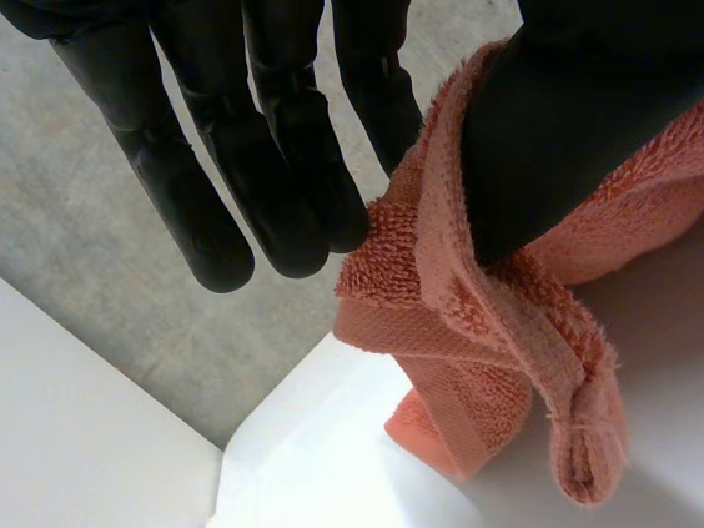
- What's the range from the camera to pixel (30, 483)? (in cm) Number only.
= 36.4
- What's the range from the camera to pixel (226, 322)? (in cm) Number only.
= 63.5
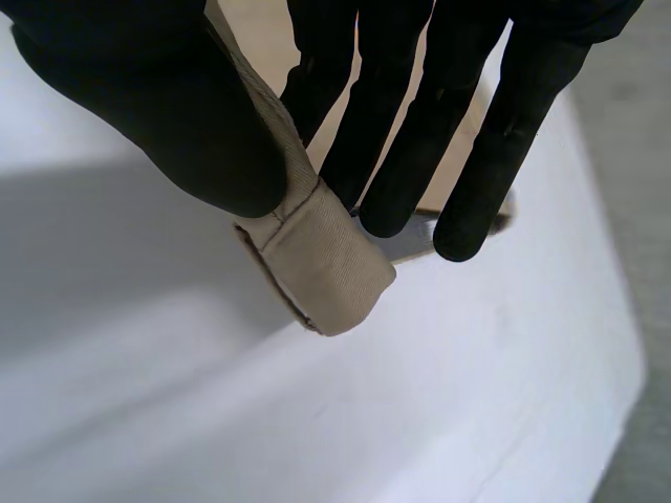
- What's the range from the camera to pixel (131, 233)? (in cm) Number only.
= 20.5
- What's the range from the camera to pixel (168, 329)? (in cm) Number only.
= 20.7
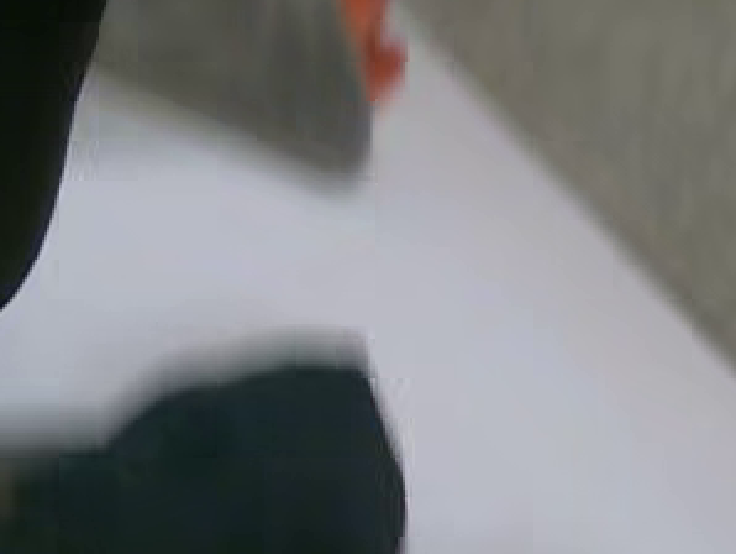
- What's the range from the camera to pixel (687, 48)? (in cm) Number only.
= 78.2
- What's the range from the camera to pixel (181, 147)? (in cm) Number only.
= 60.4
